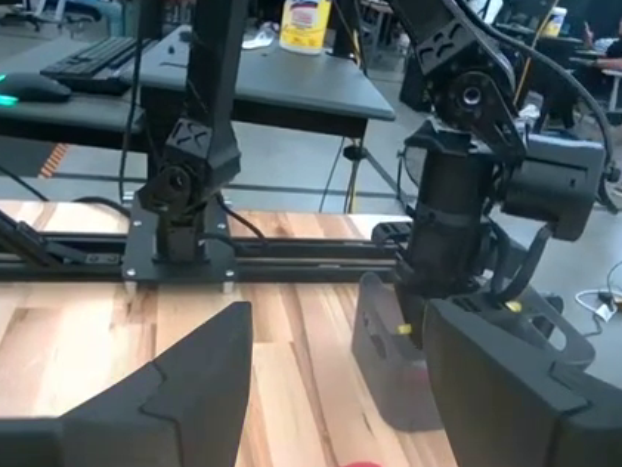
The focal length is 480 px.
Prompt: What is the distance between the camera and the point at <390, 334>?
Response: 16 in from the camera.

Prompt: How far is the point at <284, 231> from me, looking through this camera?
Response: Roughly 27 in from the viewpoint.

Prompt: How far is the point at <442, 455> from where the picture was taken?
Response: 16 in or so.

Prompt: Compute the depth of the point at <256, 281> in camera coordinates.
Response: Around 23 in.

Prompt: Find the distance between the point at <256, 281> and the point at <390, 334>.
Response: My estimate is 8 in.

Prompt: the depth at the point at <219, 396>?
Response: The depth is 3 in.

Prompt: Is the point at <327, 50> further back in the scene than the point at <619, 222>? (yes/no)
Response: No

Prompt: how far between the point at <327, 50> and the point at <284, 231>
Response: Around 28 in, point to point.

